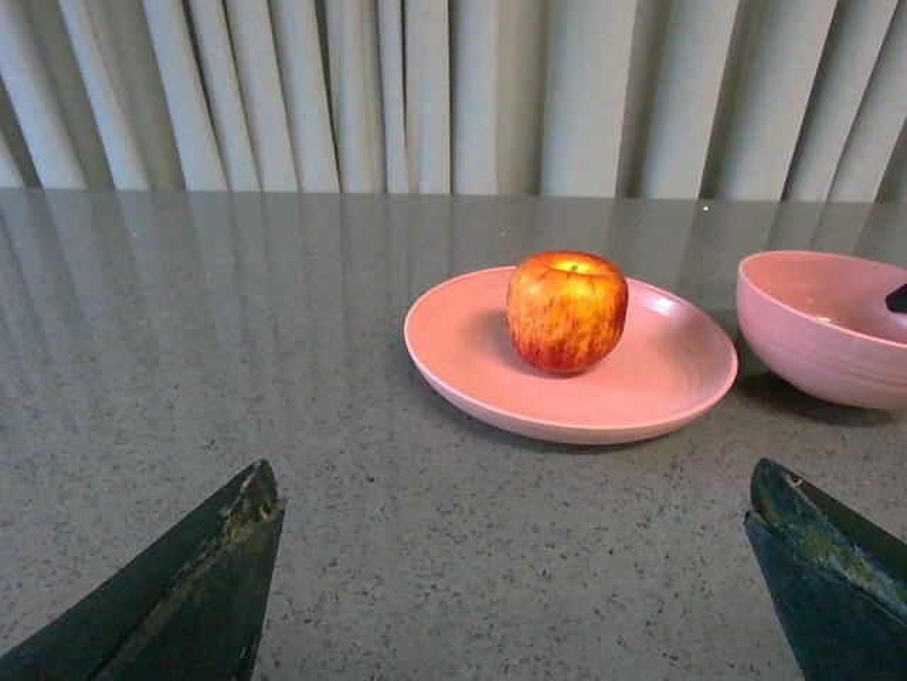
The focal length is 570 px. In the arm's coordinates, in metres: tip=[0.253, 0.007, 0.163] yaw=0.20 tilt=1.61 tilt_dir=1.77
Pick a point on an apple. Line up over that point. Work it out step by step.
Apple: pixel (569, 297)
Going straight down, the gripper lands: below the picture
Error right in the picture ≈ 0.056 m
Error up in the picture ≈ 0.197 m
Picture right, in the arm's axes = (cos(yaw), sin(yaw)) = (cos(0.20), sin(0.20)) = (0.980, 0.199)
Picture up, in the arm's axes = (-sin(yaw), cos(yaw)) = (-0.199, 0.980)
Move = error right × picture right + error up × picture up = 0.056 × (0.980, 0.199) + 0.197 × (-0.199, 0.980) = (0.016, 0.204) m
Goal = tip + move = (0.253, 0.007) + (0.016, 0.204) = (0.269, 0.211) m
Length of the move = √(0.016² + 0.204²) = 0.205 m
Already lined up (within 0.02 m)? 0.205 ≥ 0.02, so no
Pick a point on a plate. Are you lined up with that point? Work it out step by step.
Plate: pixel (669, 369)
Going straight down, the gripper lands: below the picture
Error right in the picture ≈ 0.127 m
Error up in the picture ≈ 0.216 m
Picture right, in the arm's axes = (cos(yaw), sin(yaw)) = (cos(0.20), sin(0.20)) = (0.980, 0.199)
Picture up, in the arm's axes = (-sin(yaw), cos(yaw)) = (-0.199, 0.980)
Move = error right × picture right + error up × picture up = 0.127 × (0.980, 0.199) + 0.216 × (-0.199, 0.980) = (0.081, 0.237) m
Goal = tip + move = (0.253, 0.007) + (0.081, 0.237) = (0.334, 0.244) m
Length of the move = √(0.081² + 0.237²) = 0.250 m
Lined up (within 0.02 m)? 0.250 ≥ 0.02, so no
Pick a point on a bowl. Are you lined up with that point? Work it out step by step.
Bowl: pixel (798, 287)
Going straight down, the gripper lands: below the picture
Error right in the picture ≈ 0.227 m
Error up in the picture ≈ 0.268 m
Picture right, in the arm's axes = (cos(yaw), sin(yaw)) = (cos(0.20), sin(0.20)) = (0.980, 0.199)
Picture up, in the arm's axes = (-sin(yaw), cos(yaw)) = (-0.199, 0.980)
Move = error right × picture right + error up × picture up = 0.227 × (0.980, 0.199) + 0.268 × (-0.199, 0.980) = (0.169, 0.308) m
Goal = tip + move = (0.253, 0.007) + (0.169, 0.308) = (0.422, 0.315) m
Length of the move = √(0.169² + 0.308²) = 0.351 m
Lined up (within 0.02 m)? 0.351 ≥ 0.02, so no
